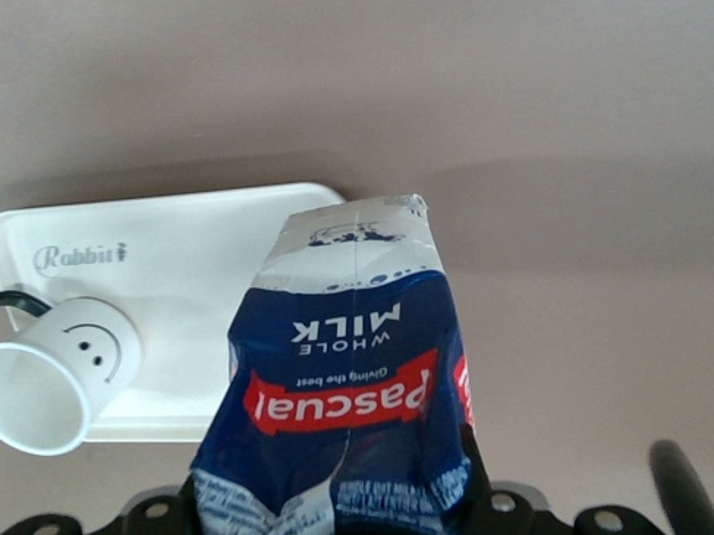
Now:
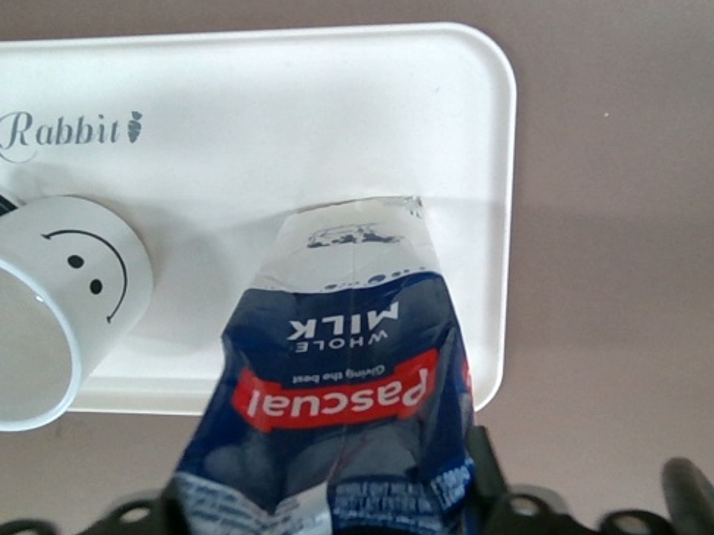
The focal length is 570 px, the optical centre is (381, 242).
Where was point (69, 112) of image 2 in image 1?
[81, 244]
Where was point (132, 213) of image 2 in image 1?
[125, 306]
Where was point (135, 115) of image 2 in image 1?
[121, 245]
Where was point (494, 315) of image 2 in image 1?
hidden
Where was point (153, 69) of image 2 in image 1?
[129, 216]
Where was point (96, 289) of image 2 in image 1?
[98, 362]
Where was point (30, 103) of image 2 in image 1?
[57, 240]
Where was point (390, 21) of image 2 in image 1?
[273, 178]
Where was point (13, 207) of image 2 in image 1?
[49, 308]
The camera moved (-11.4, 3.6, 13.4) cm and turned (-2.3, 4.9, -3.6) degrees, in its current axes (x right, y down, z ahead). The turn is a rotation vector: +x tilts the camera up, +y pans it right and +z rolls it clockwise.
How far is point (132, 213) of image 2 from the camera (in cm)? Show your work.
Match in image 1: (125, 306)
Lens distortion: small
Without the rotation = (125, 306) rotated by (2.3, -4.9, 3.6) degrees = (62, 267)
Shift in x = 62 - 132 = -70 px
Pixels from centre = 62 - 381 = -319 px
Depth = (focal length * move right - pixels from centre * move ahead) / shift = (570 * (-11.4) - (-319) * 13.4) / (-70) = (-6498 - (-4274.6)) / (-70) = -2223.4 / (-70) = 31.8 cm
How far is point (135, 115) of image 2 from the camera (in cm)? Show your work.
Match in image 1: (121, 245)
Lens distortion: small
Without the rotation = (121, 245) rotated by (2.3, -4.9, 3.6) degrees = (60, 203)
Shift in y = 203 - 115 = 88 px
Pixels from centre = 203 - 242 = -39 px
Depth = (focal length * move down - pixels from centre * move ahead) / shift = (570 * 3.6 - (-39) * 13.4) / 88 = (2052 - (-522.6)) / 88 = 2574.6 / 88 = 29.3 cm
